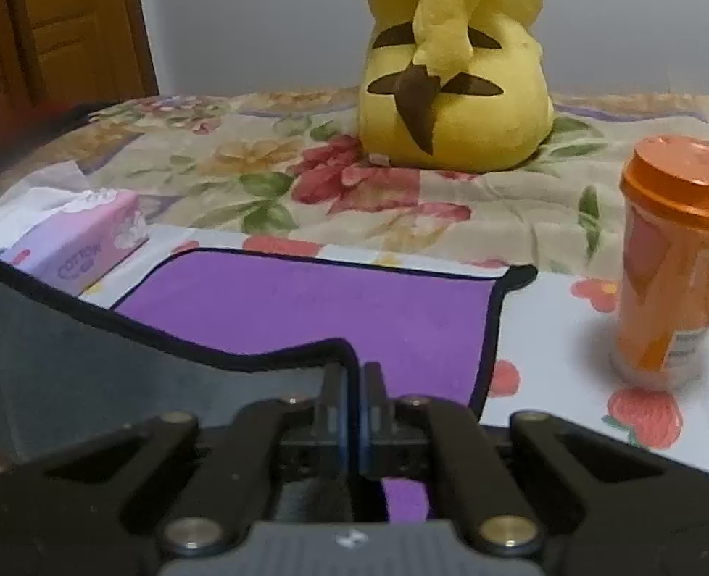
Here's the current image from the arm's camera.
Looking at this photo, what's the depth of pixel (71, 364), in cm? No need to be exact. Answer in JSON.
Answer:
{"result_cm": 18}
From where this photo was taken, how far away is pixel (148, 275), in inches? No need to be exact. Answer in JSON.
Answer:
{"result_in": 17}
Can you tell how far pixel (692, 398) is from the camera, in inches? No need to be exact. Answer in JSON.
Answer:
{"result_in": 11}
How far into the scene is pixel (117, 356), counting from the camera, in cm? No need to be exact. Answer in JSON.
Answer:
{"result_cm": 17}
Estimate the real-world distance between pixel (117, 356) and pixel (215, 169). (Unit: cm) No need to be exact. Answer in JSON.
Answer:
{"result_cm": 57}
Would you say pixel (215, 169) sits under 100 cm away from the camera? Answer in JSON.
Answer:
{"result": true}
